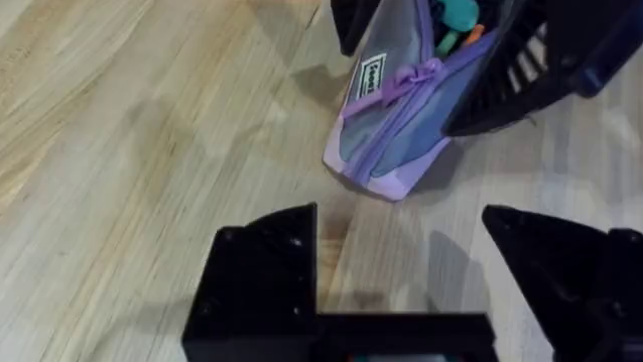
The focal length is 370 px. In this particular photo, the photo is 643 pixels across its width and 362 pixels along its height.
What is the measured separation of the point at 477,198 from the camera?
0.292m

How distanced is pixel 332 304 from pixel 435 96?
0.151 m

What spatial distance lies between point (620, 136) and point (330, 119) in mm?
261

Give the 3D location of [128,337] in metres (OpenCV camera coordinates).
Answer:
(-0.122, 0.099, 0.231)

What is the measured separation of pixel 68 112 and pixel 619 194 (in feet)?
1.474

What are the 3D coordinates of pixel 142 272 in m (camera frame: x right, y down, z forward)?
(-0.120, 0.062, 0.245)

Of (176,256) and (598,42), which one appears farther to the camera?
(176,256)

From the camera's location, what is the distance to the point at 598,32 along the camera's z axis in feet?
0.455

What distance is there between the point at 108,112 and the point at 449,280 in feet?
0.947

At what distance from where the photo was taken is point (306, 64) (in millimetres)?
321

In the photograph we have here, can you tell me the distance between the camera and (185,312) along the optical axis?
0.785ft

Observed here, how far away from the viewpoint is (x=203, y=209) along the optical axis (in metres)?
0.265

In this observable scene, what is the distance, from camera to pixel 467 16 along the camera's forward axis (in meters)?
0.307

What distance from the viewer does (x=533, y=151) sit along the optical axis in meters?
0.313

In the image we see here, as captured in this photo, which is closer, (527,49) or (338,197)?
(527,49)

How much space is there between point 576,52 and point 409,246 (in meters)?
0.165

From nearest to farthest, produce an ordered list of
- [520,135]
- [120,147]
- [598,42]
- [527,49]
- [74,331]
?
[598,42]
[527,49]
[74,331]
[120,147]
[520,135]

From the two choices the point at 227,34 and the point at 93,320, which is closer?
the point at 93,320

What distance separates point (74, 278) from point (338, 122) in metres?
0.210

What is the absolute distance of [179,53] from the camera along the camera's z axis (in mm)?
312

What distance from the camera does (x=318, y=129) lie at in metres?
0.299

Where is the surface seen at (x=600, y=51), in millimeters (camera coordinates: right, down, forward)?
(104, -48, 139)

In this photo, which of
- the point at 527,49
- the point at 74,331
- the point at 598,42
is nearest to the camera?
the point at 598,42
